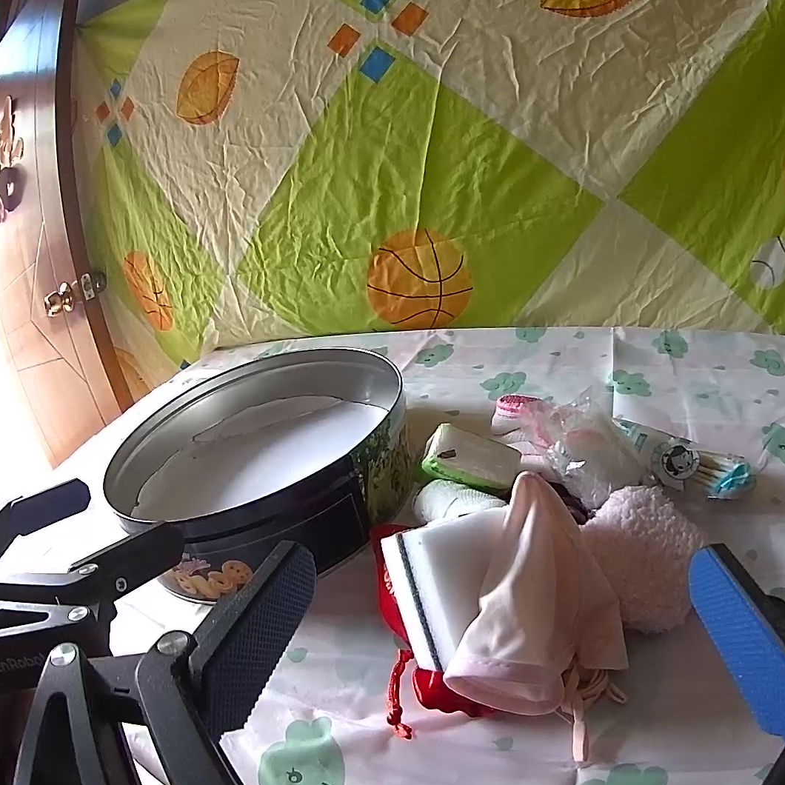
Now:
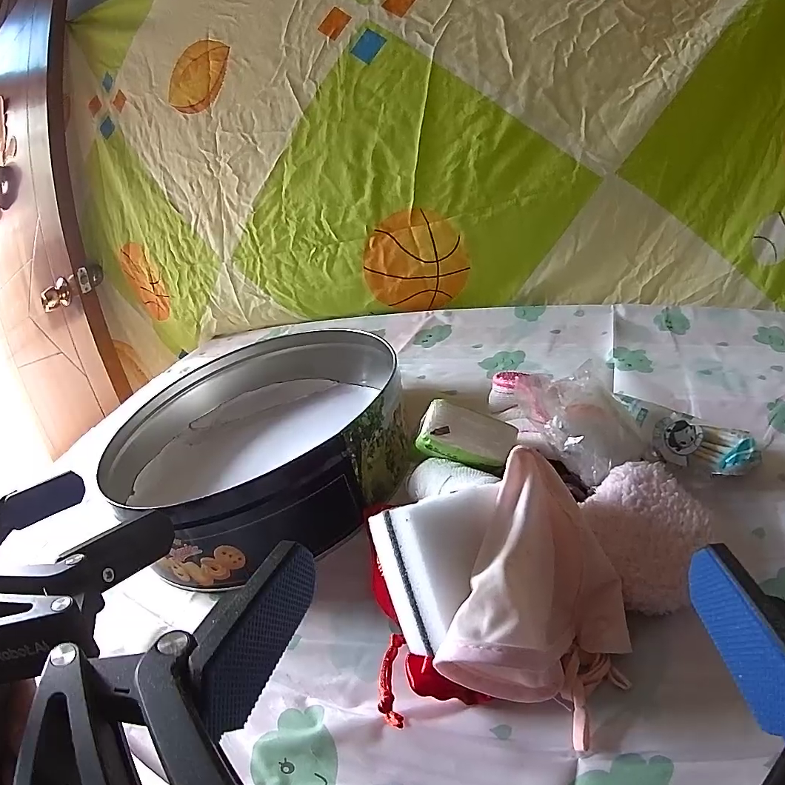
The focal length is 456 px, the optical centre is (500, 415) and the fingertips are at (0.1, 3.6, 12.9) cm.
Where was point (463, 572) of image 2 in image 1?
[472, 593]
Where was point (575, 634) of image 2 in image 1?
[575, 651]
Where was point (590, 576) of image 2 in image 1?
[589, 597]
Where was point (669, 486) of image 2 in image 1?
[666, 510]
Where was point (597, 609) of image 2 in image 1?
[596, 628]
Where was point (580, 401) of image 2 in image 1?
[581, 427]
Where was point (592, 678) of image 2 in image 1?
[591, 693]
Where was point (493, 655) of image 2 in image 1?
[501, 671]
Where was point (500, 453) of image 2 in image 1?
[502, 476]
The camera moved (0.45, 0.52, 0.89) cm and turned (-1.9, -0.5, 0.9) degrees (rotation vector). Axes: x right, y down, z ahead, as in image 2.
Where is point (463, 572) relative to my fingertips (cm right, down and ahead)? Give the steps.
In image 1: (472, 593)
Lens distortion: small
Without the rotation = (472, 593) rotated by (1.9, 0.5, -0.9) degrees = (479, 576)
Parallax in x = 479 - 463 = 16 px
Pixels from centre = 479 - 500 = -21 px
Depth = (focal length × move right - pixels from centre × move ahead) / parallax = (456 × 0.45 - (-21) × 0.89) / 16 = (205.2 - (-18.69)) / 16 = 223.89 / 16 = 14.0 cm
Right of the camera ≈ -1.2 cm
Down from the camera ≈ 5.1 cm
Offset = (right, down, depth) - fingertips = (-1.2, 5.1, 14.0) - (0.1, 3.6, 12.9) = (-1.3, 1.5, 1.1) cm
Between the fingers? maybe
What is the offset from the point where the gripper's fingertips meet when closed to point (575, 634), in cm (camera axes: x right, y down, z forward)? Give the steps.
In image 1: (575, 651)
Lens distortion: too large to triangulate
Estimated depth ≈ 17.6 cm
Right of the camera ≈ 3.2 cm
Down from the camera ≈ 9.3 cm
Offset = (right, down, depth) - fingertips = (3.2, 9.3, 17.6) - (0.1, 3.6, 12.9) = (3.1, 5.7, 4.7) cm
Between the fingers? no
